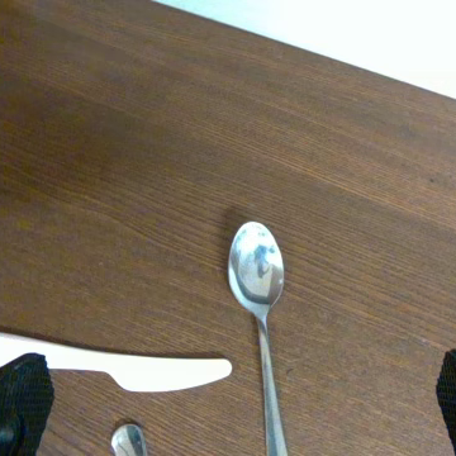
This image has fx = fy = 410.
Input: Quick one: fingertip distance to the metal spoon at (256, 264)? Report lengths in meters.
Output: 0.199
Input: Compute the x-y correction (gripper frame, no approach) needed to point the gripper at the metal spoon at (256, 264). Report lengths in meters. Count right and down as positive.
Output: [0.006, 0.080]
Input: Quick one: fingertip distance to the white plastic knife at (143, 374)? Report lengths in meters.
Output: 0.202
